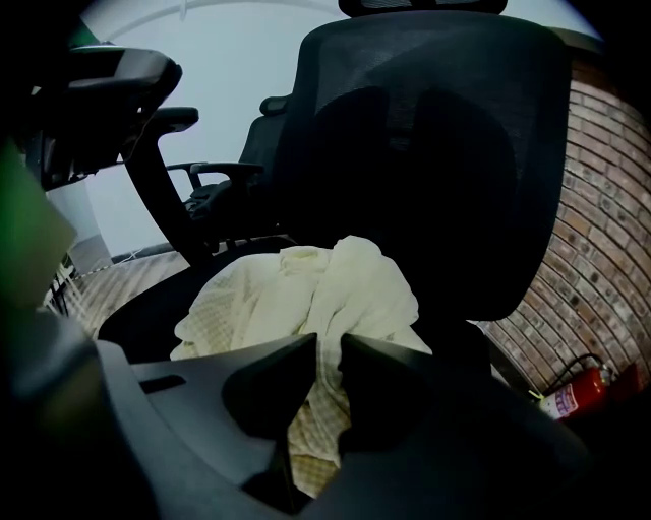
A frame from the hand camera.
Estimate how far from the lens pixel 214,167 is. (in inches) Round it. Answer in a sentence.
Looking through the camera, pixel 214,167 is about 13 in away.

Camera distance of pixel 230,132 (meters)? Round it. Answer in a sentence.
The distance from the camera to pixel 230,132 is 0.77 m.

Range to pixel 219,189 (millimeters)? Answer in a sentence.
The camera is separated from pixel 219,189 by 445 mm.

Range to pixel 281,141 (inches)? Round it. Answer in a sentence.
From the lens, pixel 281,141 is about 10 in away.

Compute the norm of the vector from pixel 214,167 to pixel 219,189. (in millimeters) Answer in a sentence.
Pixel 219,189 lies at a distance from pixel 214,167 of about 139 mm.

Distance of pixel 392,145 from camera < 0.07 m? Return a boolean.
false

